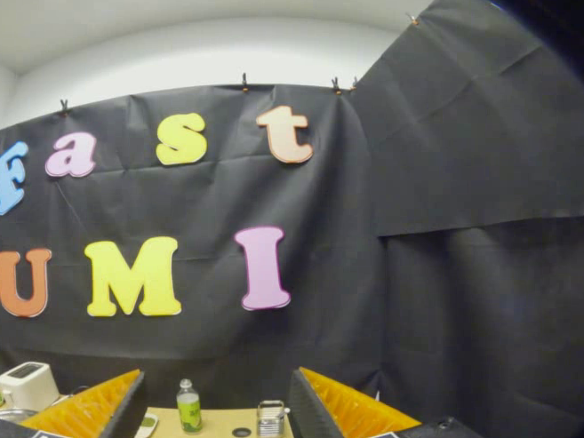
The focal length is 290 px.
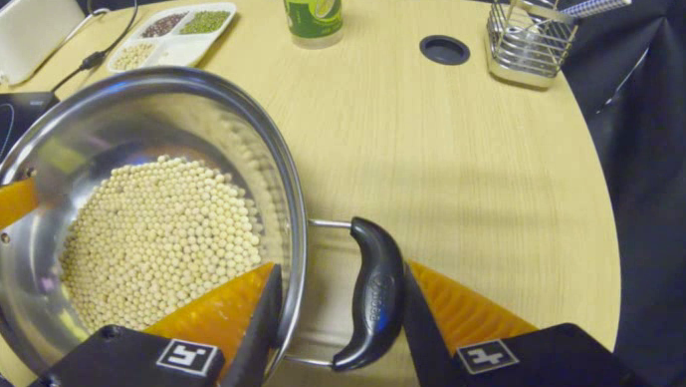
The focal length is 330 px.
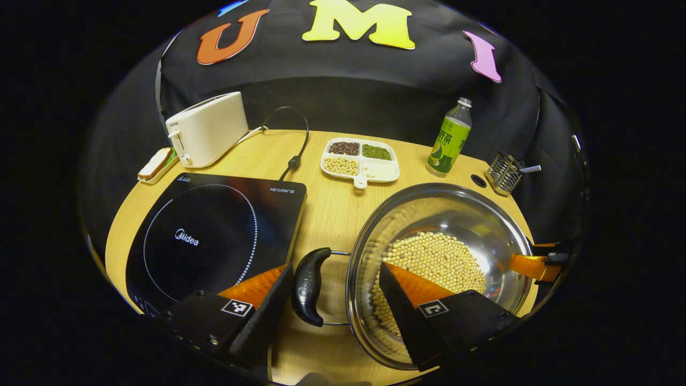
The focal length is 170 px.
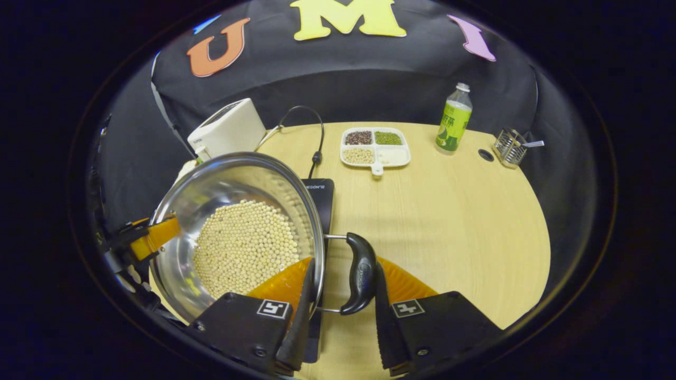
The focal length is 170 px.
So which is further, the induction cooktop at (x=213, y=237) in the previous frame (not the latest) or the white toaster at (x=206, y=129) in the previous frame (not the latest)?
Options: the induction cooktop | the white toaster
the white toaster
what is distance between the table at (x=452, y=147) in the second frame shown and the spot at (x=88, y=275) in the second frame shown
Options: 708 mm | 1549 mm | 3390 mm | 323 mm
323 mm
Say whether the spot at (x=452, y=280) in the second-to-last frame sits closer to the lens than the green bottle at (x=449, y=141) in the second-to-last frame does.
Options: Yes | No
Yes
